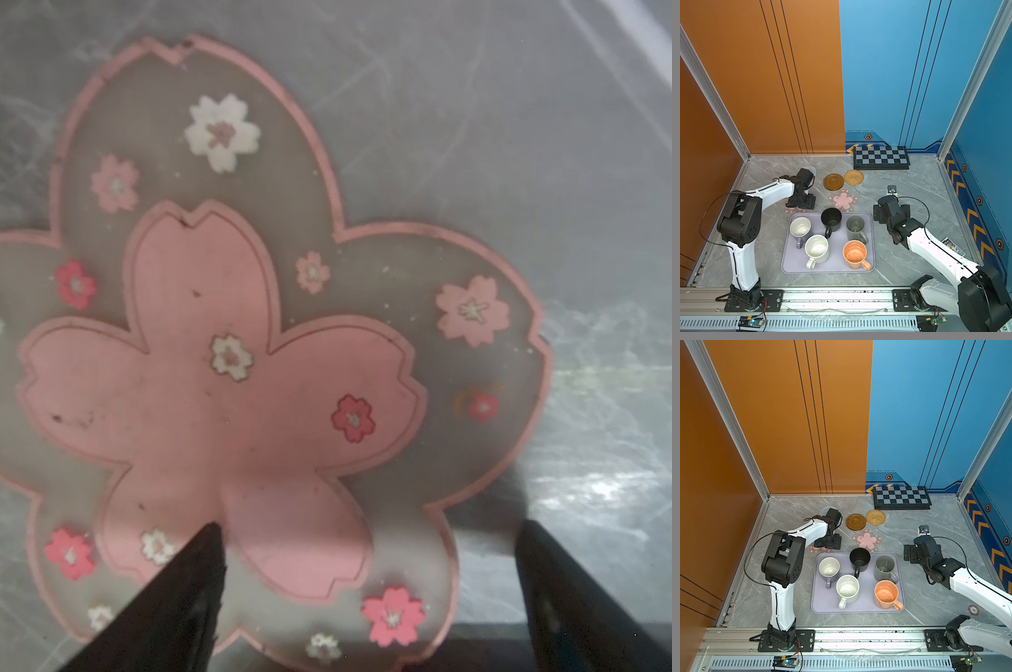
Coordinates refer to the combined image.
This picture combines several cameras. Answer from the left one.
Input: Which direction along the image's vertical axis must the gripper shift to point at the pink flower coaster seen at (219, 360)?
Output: Up
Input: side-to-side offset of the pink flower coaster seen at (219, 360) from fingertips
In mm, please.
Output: Left: 36 mm
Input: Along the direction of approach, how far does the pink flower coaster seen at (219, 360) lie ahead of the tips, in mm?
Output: 18 mm
